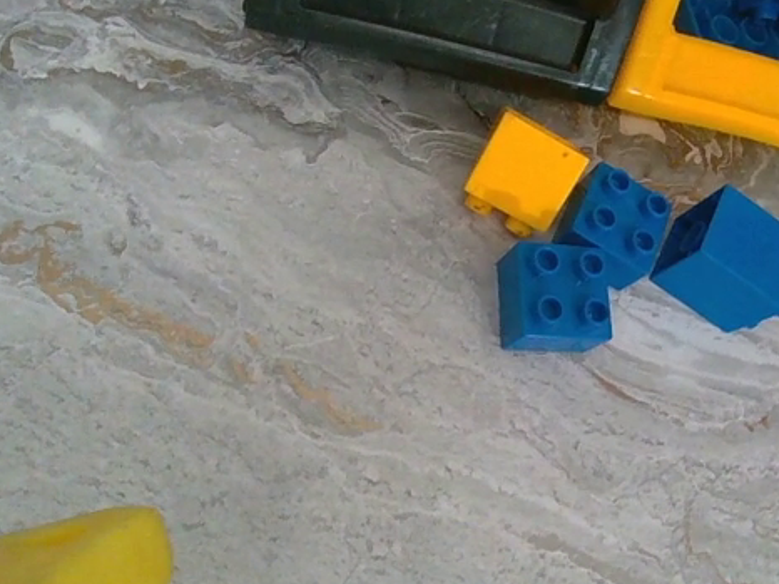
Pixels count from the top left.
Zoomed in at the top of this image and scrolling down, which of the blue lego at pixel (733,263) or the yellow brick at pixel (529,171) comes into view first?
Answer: the yellow brick
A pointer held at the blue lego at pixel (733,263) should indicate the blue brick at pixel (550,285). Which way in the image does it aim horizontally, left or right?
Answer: left
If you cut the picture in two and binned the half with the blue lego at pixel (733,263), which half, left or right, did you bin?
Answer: right
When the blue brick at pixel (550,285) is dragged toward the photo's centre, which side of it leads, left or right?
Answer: left
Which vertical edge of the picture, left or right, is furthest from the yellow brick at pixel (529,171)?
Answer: left
